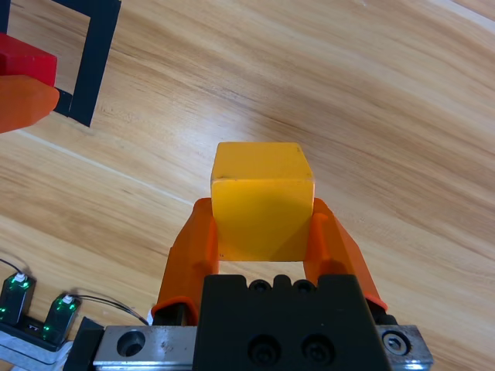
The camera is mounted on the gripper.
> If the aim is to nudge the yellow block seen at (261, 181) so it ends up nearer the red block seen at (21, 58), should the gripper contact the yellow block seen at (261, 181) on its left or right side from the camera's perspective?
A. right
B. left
A
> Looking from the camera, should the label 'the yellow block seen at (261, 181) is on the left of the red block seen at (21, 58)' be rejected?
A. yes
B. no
A
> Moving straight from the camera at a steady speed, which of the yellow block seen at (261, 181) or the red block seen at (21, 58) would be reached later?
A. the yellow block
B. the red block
B
